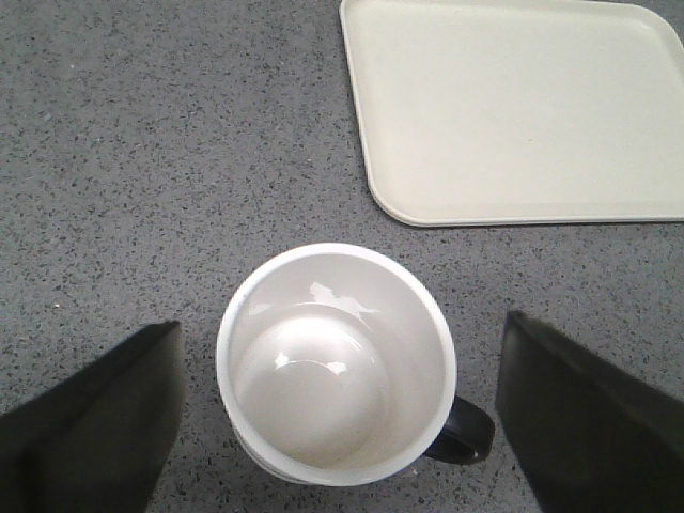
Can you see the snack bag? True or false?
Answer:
False
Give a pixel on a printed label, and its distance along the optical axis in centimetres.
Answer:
I'd need a view that shows the printed label, and this one doesn't.
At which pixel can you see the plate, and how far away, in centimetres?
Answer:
(513, 108), 40 cm
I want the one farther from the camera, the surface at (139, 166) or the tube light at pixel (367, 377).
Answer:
I can't see the tube light here.
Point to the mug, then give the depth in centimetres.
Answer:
(335, 366), 29 cm
